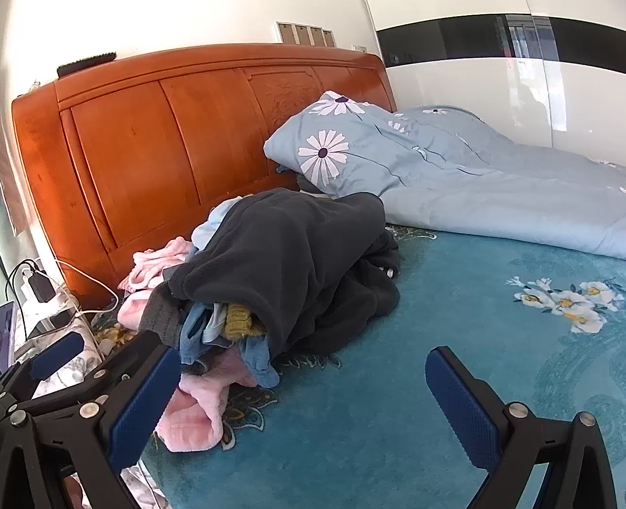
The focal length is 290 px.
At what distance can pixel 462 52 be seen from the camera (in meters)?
1.276

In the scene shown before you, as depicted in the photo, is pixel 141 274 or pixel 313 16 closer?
pixel 141 274

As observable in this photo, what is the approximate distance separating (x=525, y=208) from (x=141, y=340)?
681 millimetres

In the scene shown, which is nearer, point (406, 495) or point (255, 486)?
point (406, 495)

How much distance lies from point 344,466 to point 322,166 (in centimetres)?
67.0

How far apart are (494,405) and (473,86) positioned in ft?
6.252

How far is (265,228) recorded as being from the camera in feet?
1.052

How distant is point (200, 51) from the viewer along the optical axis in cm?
68.8

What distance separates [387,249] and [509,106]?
5.123 feet

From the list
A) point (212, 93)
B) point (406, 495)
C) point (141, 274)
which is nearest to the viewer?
point (406, 495)

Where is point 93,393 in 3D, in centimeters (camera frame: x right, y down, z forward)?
(-8.8, 5.6, 8.3)

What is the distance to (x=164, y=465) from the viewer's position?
0.222 meters

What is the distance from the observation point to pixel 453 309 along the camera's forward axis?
38.7 cm

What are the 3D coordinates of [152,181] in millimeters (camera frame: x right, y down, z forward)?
(-398, -186, 632)

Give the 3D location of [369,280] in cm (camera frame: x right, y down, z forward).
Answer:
(8.3, 3.8, 42.4)

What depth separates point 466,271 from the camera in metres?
0.461

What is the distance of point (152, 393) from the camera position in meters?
0.080

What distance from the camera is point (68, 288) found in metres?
0.498

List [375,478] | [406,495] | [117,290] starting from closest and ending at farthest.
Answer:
[406,495]
[375,478]
[117,290]

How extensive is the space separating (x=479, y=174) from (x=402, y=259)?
449mm

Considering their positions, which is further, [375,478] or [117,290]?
[117,290]

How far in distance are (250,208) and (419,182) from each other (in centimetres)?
54.8

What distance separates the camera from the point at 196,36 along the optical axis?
30.91 inches
